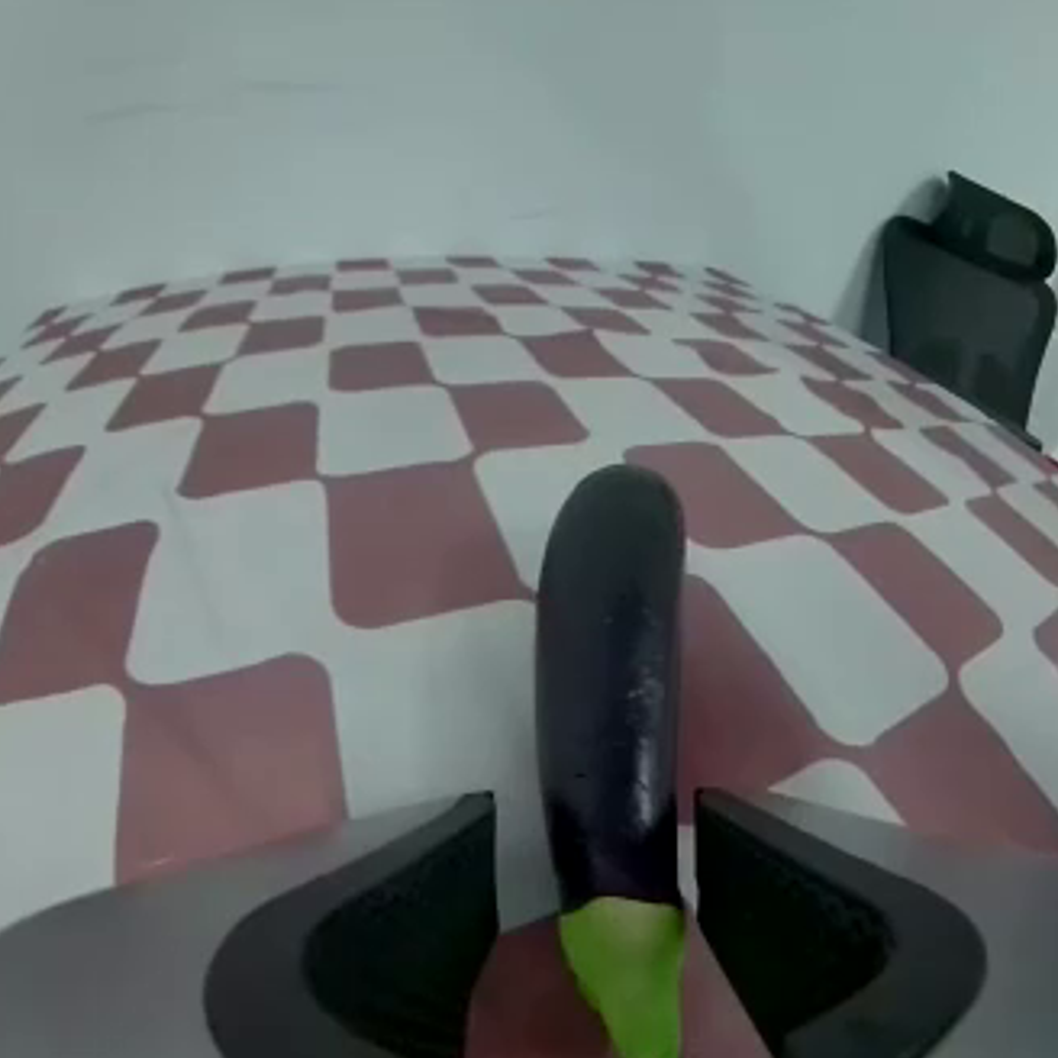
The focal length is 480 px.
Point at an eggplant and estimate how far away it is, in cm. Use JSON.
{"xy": [611, 820], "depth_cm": 8.8}
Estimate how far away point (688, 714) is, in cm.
13.9
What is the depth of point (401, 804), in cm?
10.7
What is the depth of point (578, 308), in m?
0.439
